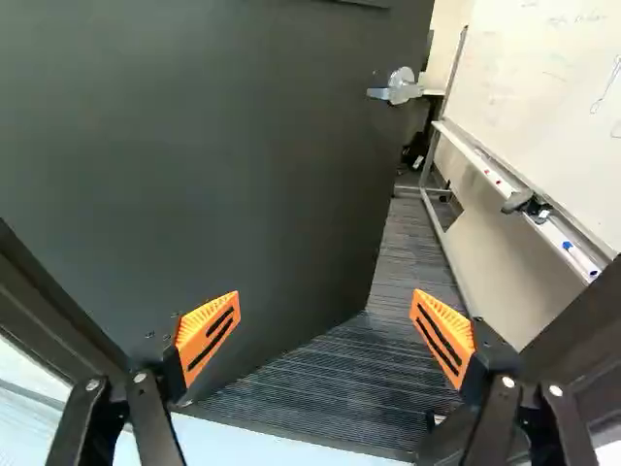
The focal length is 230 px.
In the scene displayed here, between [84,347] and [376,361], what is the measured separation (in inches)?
39.00

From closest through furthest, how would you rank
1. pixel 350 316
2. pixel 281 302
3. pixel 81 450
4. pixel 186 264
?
pixel 81 450
pixel 186 264
pixel 281 302
pixel 350 316

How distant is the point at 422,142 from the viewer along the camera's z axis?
285.8cm

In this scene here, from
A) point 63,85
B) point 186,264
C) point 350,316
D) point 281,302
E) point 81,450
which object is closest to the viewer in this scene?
point 81,450

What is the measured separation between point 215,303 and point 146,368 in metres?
0.057

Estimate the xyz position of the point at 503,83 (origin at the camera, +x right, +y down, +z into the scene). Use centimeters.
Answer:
(85.0, -73.6, 103.8)

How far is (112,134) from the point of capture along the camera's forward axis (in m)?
0.375

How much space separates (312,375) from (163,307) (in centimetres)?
66.7

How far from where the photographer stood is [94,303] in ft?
1.640

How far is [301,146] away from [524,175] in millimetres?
863

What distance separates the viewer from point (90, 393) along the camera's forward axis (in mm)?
94

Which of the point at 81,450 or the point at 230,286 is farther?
the point at 230,286

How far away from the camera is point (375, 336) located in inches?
44.43

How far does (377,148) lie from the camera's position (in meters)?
0.692

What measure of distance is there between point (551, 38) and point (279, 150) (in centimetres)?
104.3

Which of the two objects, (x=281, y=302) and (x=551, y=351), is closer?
(x=551, y=351)

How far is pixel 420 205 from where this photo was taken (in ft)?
7.368

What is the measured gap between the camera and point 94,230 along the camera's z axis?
1.418 ft

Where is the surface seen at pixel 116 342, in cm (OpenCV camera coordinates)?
(-50.6, 24.9, 57.6)

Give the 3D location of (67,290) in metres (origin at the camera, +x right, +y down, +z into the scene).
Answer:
(-0.507, 0.096, 0.459)

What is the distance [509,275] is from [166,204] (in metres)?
1.289

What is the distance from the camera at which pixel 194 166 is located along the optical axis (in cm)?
46.5

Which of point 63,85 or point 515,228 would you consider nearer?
point 63,85
